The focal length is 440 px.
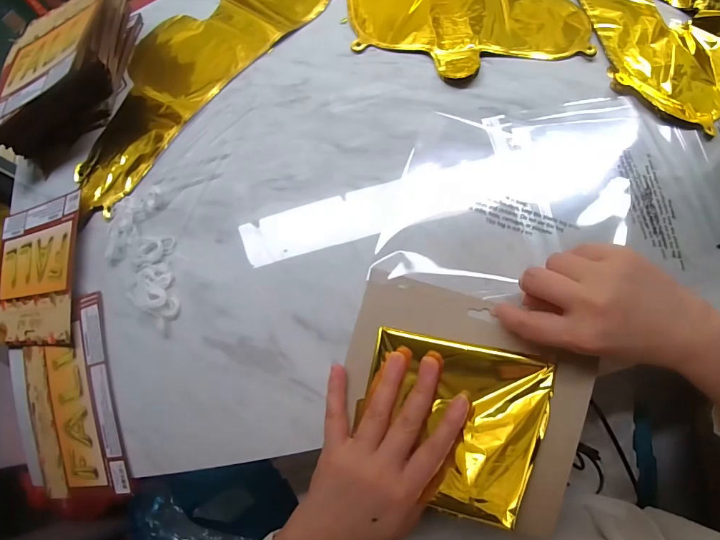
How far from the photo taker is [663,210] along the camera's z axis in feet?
1.061

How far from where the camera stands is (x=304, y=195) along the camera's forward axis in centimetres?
38.9

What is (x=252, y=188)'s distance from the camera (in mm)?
398

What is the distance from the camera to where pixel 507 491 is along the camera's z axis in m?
0.264

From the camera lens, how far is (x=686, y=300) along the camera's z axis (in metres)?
0.230

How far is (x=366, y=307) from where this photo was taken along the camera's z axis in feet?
1.170

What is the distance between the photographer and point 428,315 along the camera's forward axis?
13.59 inches

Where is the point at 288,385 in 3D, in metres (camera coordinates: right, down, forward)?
(-0.062, 0.093, 0.353)

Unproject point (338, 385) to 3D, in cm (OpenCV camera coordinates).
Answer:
(-1.9, 8.9, 33.8)

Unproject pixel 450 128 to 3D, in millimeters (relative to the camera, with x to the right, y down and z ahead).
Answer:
(76, -127, 373)

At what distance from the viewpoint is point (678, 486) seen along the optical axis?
742 mm

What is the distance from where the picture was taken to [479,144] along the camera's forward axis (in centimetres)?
36.7
